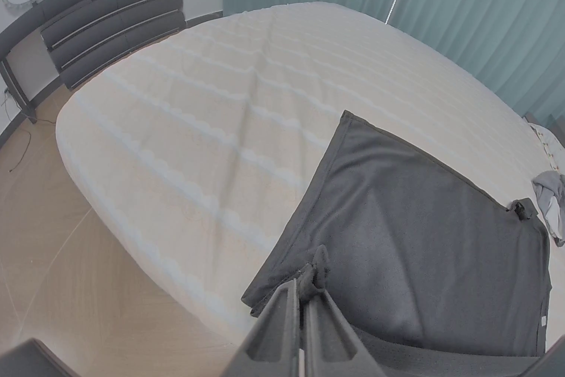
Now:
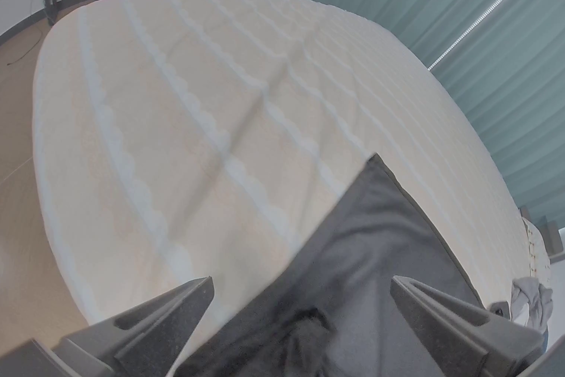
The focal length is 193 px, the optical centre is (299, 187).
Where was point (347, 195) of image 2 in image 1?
[331, 145]
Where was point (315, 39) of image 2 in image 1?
[270, 44]
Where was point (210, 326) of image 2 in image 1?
[264, 253]
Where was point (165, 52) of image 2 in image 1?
[167, 101]
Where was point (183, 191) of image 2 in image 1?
[220, 178]
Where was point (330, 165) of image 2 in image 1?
[312, 131]
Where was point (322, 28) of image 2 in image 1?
[272, 31]
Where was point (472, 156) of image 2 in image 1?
[450, 83]
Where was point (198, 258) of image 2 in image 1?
[243, 212]
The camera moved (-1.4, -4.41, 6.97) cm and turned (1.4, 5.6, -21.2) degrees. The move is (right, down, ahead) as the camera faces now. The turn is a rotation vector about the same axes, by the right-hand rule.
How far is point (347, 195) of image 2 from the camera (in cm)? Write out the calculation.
Same point in image 1: (331, 145)
Lens distortion: small
Without the rotation = (331, 145) rotated by (-1.4, -5.6, 21.2) degrees = (324, 161)
Shift in y = 161 - 195 = -34 px
Pixels from centre = 161 - 187 = -26 px
Depth = (focal length * move down - pixels from centre * move ahead) / shift = (193 * (-4.41) - (-26) * 6.97) / (-34) = (-851.13 - (-181.22)) / (-34) = -669.91 / (-34) = 19.7 cm
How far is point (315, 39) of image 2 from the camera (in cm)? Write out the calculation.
Same point in image 1: (270, 44)
Lens distortion: too large to triangulate
Depth ~ 33.8 cm
